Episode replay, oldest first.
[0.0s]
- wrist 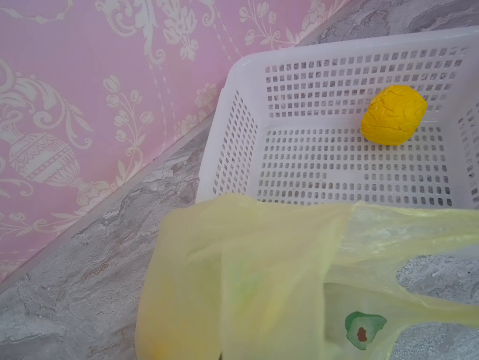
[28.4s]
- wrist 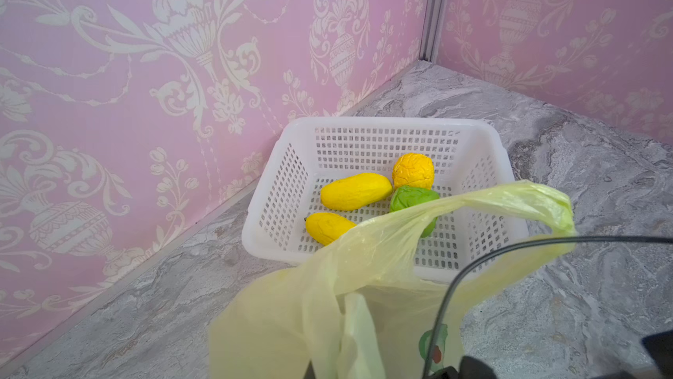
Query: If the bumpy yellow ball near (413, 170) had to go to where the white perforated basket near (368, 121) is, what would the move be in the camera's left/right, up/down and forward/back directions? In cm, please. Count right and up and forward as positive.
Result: (-6.8, 8.1, 2.8)
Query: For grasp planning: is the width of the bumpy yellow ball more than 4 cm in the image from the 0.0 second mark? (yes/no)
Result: yes
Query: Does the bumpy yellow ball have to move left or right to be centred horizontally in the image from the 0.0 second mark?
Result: left
